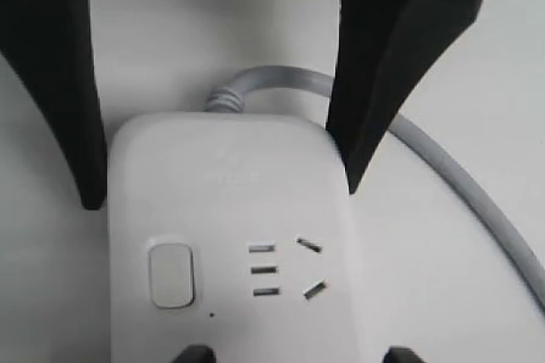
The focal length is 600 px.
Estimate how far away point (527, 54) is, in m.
0.25
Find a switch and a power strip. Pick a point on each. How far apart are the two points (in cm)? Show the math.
Switch: at (172, 277), depth ≈ 15.9 cm
Power strip: at (228, 216), depth ≈ 16.9 cm
Offset in the image plane ≈ 2.2 cm
Depth offset = 16.9 − 15.9 = 1.0 cm
Straight-line distance = √(offset in the image plane² + depth offset²) = √(2.2² + 1.0²) = 2.4 cm
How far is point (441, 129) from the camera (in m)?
0.23
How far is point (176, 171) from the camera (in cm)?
16.9
